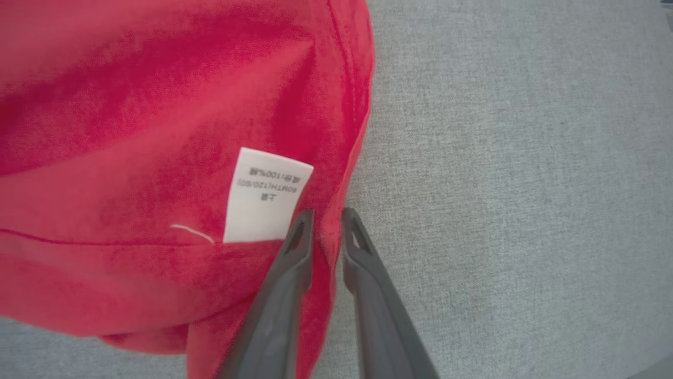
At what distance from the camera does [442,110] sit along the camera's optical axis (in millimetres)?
130

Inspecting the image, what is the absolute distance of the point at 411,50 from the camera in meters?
0.13

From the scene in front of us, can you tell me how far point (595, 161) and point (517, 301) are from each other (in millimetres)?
92

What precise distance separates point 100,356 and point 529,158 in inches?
9.06

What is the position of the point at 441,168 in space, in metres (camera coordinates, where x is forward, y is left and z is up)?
(0.128, -0.052, 0.020)

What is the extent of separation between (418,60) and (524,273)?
0.12 metres

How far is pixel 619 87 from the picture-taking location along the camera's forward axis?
0.488 feet

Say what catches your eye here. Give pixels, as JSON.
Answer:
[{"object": "care label", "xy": [265, 197]}]

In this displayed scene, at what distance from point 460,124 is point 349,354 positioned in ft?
0.41

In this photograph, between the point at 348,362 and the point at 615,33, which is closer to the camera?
the point at 348,362

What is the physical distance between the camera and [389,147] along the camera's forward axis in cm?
12.5

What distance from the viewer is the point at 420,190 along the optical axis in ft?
0.41

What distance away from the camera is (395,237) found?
12.5cm

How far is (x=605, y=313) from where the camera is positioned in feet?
0.46

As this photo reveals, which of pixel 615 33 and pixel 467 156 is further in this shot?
pixel 615 33

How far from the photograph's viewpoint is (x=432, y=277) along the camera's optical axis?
0.13 metres

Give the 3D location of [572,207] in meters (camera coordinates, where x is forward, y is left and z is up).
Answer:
(0.138, -0.129, 0.000)

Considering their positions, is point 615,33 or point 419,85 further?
point 615,33
